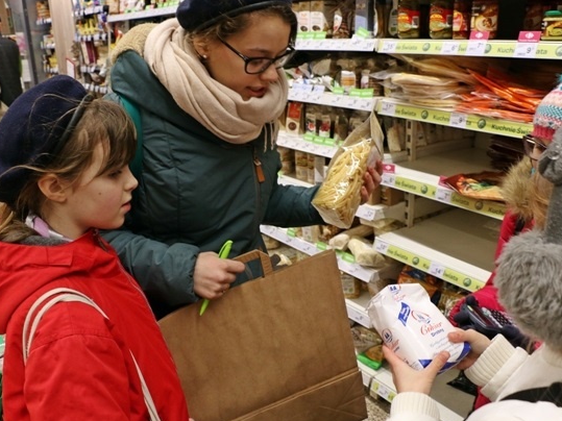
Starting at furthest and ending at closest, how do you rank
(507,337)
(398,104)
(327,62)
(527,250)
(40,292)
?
1. (327,62)
2. (398,104)
3. (507,337)
4. (40,292)
5. (527,250)

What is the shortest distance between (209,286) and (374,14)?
1578 millimetres

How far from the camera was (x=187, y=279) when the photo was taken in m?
1.11

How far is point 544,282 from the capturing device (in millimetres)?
653

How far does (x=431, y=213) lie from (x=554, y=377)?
1.85 metres

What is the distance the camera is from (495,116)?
1711 millimetres

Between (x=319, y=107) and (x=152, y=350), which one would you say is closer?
(x=152, y=350)

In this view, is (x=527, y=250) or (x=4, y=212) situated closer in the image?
(x=527, y=250)

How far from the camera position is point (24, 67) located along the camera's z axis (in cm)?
716

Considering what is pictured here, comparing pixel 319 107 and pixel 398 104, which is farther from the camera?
pixel 319 107

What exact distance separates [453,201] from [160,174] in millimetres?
1159

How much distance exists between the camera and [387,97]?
7.24 ft

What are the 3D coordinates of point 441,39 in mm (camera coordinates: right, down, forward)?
(589, -629, 1910)

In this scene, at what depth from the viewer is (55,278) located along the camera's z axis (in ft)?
2.89

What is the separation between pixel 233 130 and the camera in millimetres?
1230

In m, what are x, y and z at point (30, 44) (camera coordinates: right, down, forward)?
(-3.24, -2.16, 6.85)

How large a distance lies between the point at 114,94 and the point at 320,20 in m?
1.55

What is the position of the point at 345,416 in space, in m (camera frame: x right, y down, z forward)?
(0.17, 0.54, 1.38)

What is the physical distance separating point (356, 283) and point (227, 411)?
1.54m

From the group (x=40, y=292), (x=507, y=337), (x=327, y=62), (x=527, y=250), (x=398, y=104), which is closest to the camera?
(x=527, y=250)

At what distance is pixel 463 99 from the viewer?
190 cm

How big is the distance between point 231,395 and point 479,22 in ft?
4.72

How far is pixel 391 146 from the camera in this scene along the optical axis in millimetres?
2334
